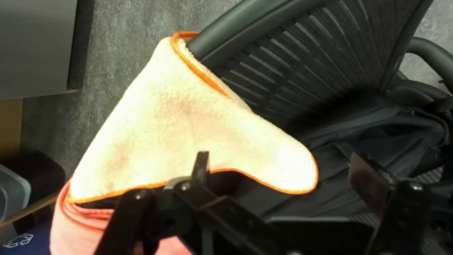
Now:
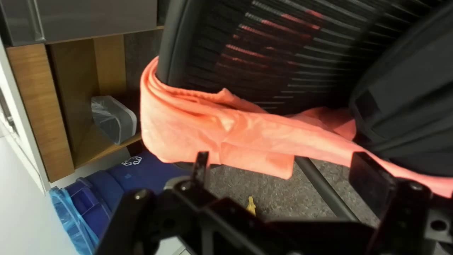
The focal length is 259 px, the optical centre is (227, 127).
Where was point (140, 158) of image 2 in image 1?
[30, 235]
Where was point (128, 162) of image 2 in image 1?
[13, 243]
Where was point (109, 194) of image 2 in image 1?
out of view
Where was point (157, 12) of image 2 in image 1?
[68, 77]
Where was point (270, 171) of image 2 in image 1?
out of view
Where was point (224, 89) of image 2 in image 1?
hidden
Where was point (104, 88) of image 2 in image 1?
out of view
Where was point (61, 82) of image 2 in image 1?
out of view
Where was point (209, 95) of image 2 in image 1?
hidden
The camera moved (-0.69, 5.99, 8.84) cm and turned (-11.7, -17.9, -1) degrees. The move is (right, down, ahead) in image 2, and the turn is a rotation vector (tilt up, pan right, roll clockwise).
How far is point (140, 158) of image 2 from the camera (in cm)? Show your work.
Same point in image 1: (30, 235)
Lens distortion: small
Without the rotation = (30, 235) rotated by (11.7, 17.9, 1) degrees = (142, 163)
Shift in y = 163 - 158 = 5 px, too small to triangulate
Depth by eye ≈ 206.0 cm
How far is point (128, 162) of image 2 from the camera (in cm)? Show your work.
Same point in image 1: (13, 243)
Lens distortion: small
Without the rotation = (13, 243) rotated by (11.7, 17.9, 1) degrees = (131, 168)
Shift in y = 168 - 162 = 6 px, too small to triangulate
Depth by eye ≈ 202.1 cm
